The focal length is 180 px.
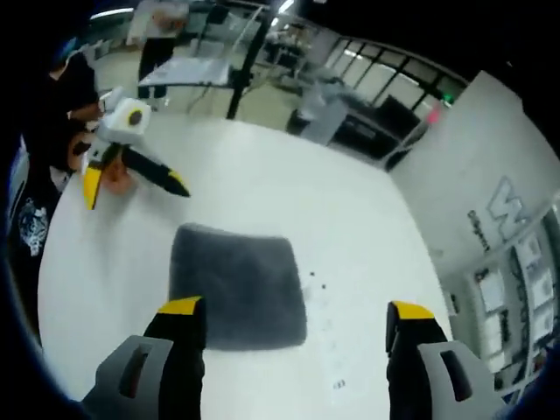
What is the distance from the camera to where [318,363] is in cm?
24.2

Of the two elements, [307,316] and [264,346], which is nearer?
[264,346]

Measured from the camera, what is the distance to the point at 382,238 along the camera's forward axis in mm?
506

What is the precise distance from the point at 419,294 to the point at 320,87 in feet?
8.153

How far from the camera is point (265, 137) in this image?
0.530 meters

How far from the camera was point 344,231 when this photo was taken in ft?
1.464

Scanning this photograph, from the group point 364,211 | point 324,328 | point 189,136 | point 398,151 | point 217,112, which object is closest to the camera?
point 324,328

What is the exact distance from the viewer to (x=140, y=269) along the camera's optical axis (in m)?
0.207

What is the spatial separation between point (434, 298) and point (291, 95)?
3880 millimetres

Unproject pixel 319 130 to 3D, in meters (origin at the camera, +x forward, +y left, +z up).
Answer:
(2.101, -0.345, 1.078)

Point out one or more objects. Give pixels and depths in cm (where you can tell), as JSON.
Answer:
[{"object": "person", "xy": [162, 35]}, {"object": "towel", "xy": [236, 284], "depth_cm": 21.6}, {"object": "table", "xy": [289, 201], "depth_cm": 41.9}]

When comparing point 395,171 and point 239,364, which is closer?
point 239,364

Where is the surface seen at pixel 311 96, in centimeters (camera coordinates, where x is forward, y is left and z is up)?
(217.7, -26.6, 168.7)

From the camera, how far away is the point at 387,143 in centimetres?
209.2

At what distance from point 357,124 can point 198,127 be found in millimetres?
1913

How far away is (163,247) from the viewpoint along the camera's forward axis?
0.801 feet

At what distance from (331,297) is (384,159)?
2.543m

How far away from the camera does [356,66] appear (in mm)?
3609
